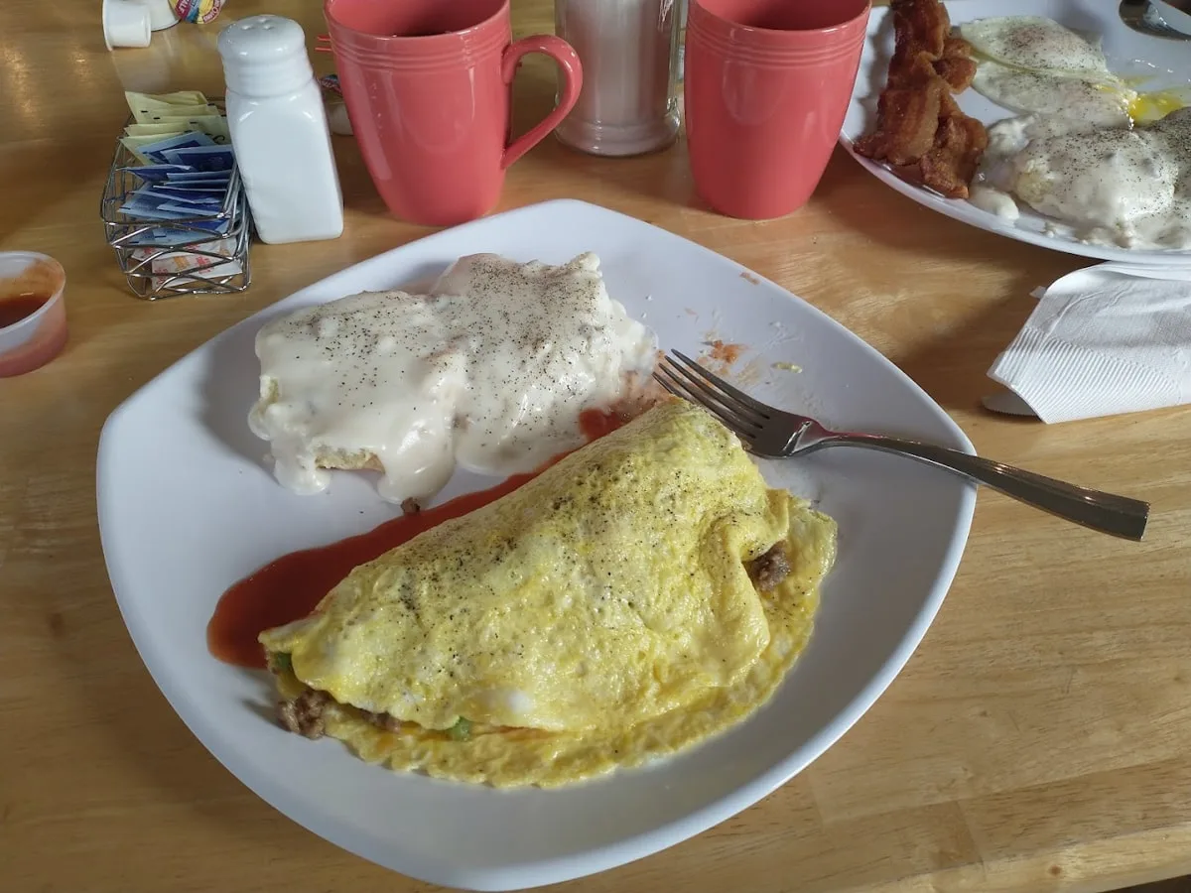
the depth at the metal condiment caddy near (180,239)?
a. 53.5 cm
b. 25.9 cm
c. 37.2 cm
a. 53.5 cm
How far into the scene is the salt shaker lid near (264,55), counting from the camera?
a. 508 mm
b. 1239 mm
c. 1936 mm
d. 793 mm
a. 508 mm
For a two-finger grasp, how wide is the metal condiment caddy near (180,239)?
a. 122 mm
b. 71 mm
b. 71 mm
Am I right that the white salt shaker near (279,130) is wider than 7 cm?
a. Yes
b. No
b. No
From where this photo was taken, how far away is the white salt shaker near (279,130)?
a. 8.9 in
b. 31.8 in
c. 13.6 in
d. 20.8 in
d. 20.8 in
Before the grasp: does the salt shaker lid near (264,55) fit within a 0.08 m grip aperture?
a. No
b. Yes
b. Yes
